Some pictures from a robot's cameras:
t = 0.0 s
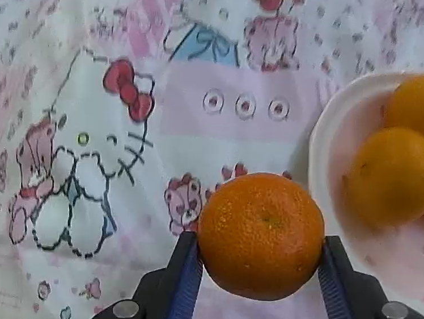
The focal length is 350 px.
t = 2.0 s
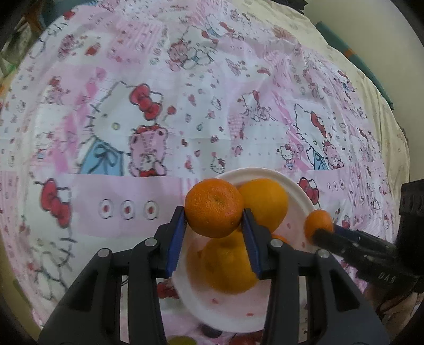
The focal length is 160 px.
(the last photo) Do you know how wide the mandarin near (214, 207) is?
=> About 0.041 meters
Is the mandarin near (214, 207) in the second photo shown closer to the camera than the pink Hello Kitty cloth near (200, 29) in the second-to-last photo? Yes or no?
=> Yes
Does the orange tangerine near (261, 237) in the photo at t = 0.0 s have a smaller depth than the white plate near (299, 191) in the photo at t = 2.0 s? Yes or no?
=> Yes
